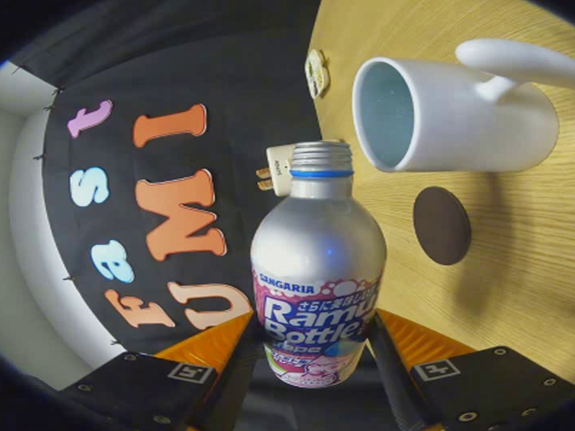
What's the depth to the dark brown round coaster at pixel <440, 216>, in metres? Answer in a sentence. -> The range from the camera to the dark brown round coaster at pixel <440, 216> is 0.254 m.
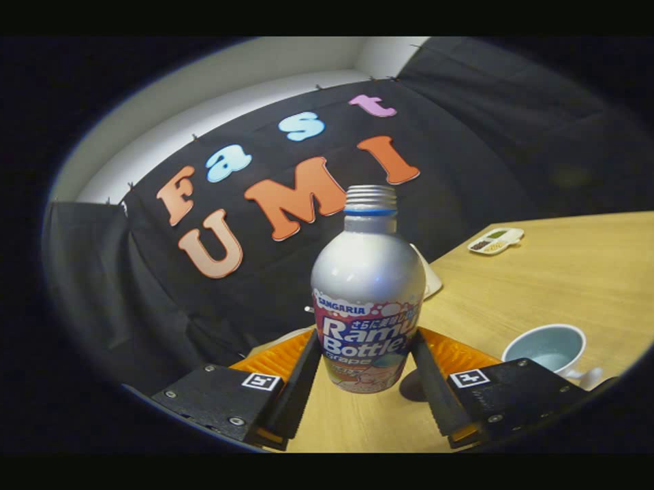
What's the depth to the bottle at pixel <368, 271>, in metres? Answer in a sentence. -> The range from the camera to the bottle at pixel <368, 271> is 0.101 m.
